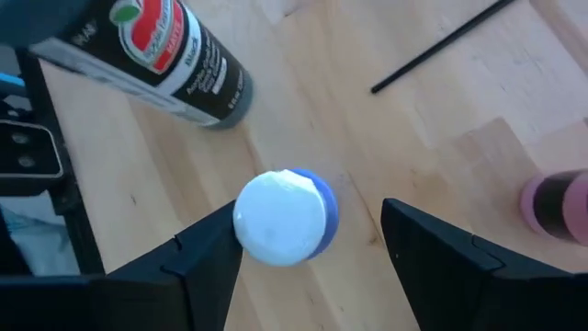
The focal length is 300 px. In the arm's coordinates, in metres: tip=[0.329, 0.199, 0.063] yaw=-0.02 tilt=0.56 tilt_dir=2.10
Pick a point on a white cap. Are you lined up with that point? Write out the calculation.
White cap: pixel (280, 211)
Going straight down, the gripper lands at: (321, 213)
Gap right in the picture ~ -0.004 m
Gap up in the picture ~ 0.002 m
Picture right, in the arm's axes = (cos(yaw), sin(yaw)) = (cos(-0.02), sin(-0.02)) = (1.000, -0.020)
Picture up, in the arm's axes = (-sin(yaw), cos(yaw)) = (0.020, 1.000)
Move = gap right * picture right + gap up * picture up = -0.004 * (1.000, -0.020) + 0.002 * (0.020, 1.000) = (-0.004, 0.002) m
New position = tip + move = (0.329, 0.199) + (-0.004, 0.002) = (0.325, 0.201) m
Distance to move = sqrt((-0.004)**2 + 0.002**2) = 0.004 m
Lined up (within 0.02 m)? 0.004 < 0.02, so yes
